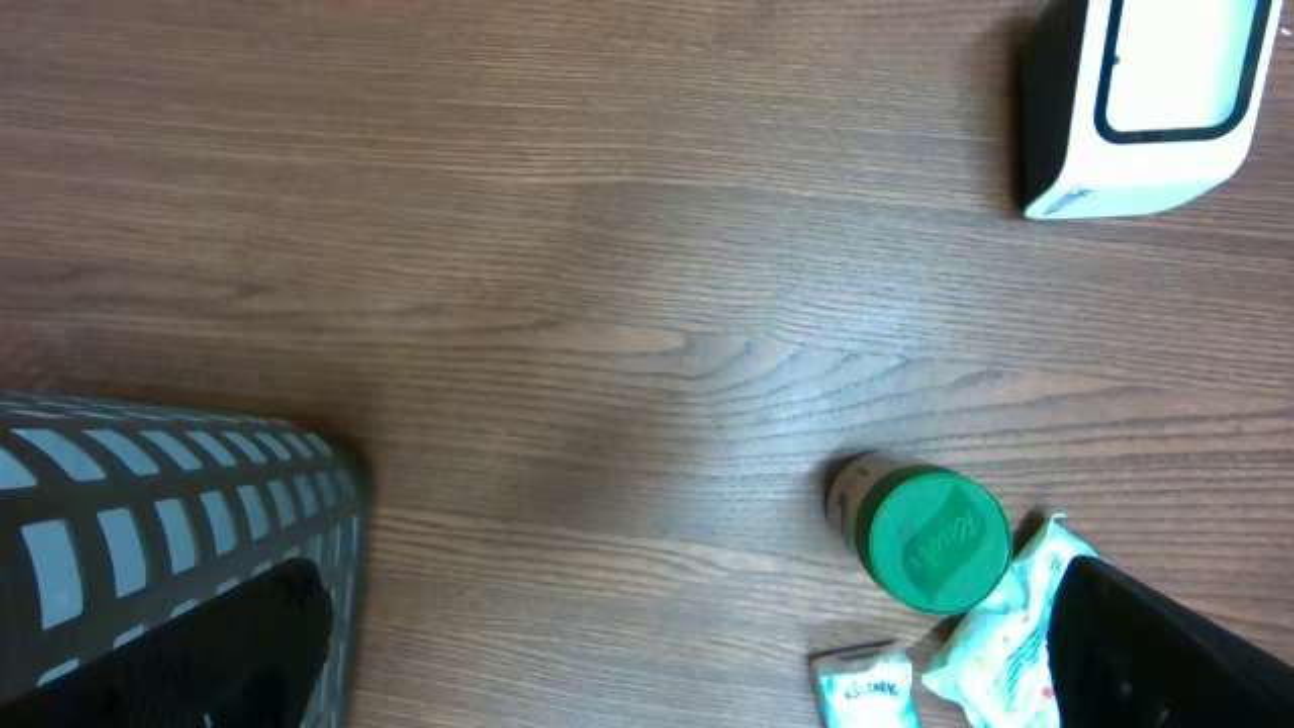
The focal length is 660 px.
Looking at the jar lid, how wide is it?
~6 centimeters

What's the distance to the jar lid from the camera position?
~30 centimeters

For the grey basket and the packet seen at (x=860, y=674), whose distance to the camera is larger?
the packet

